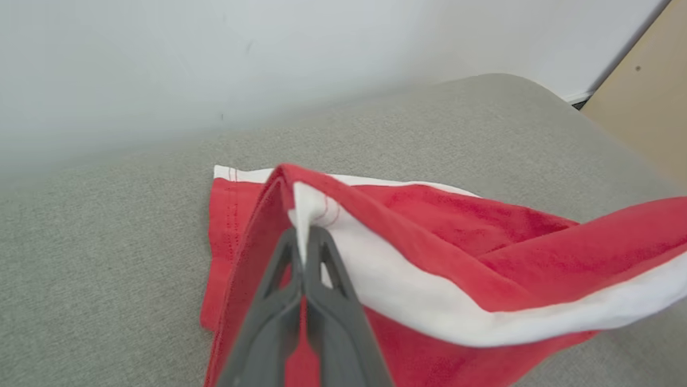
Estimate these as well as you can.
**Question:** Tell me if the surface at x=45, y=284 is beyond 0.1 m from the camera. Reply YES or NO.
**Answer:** YES

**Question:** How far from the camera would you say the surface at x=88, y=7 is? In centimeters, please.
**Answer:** around 29.5 cm

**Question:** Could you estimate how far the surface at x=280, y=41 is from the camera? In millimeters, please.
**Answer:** around 433 mm

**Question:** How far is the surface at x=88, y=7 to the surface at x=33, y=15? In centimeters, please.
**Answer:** around 4.2 cm

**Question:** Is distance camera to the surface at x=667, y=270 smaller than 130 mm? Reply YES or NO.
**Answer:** NO

